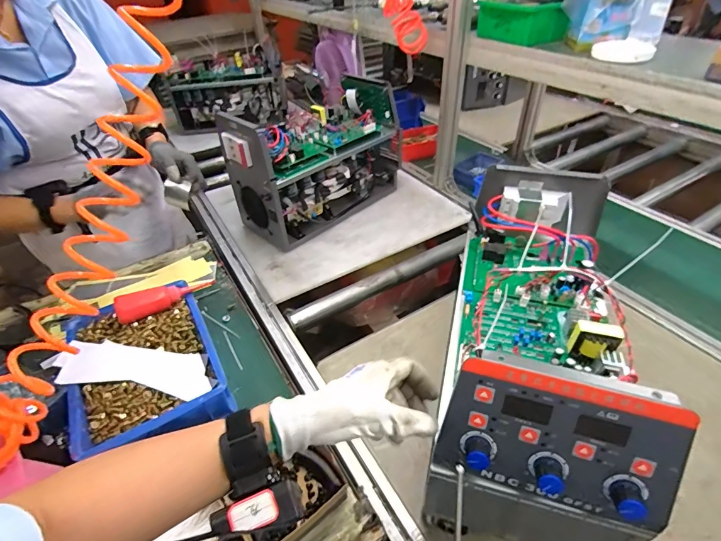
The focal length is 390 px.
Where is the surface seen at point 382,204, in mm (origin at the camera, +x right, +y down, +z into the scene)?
(64, -191, 1123)

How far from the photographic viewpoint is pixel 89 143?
790 millimetres

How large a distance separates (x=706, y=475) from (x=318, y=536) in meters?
0.542

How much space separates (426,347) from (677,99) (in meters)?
0.583

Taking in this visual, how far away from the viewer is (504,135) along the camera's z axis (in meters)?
1.475

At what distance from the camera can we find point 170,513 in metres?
0.312

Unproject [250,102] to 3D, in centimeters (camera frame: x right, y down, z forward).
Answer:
(-45.4, -69.6, 161.5)

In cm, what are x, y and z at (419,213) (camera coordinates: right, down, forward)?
(16.3, -15.6, 107.3)

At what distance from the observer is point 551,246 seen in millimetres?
584

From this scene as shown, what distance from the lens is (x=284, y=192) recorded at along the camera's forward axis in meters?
0.926

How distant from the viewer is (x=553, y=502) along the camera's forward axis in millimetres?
360

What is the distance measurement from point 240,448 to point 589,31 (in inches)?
36.31

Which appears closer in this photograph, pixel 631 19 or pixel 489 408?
pixel 489 408

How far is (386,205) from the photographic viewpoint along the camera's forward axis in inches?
43.78

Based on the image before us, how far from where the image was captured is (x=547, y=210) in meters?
0.598

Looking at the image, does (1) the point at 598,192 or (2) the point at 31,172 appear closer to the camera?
(1) the point at 598,192

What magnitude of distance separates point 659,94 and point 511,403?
0.628 meters

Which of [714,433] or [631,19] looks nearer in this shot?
[714,433]

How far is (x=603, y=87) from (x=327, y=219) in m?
0.673

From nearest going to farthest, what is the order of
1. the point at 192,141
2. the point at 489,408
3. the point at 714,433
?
the point at 489,408
the point at 714,433
the point at 192,141

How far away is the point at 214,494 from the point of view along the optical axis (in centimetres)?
32.4

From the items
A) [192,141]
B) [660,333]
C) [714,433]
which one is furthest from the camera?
[192,141]

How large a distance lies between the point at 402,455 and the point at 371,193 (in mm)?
763
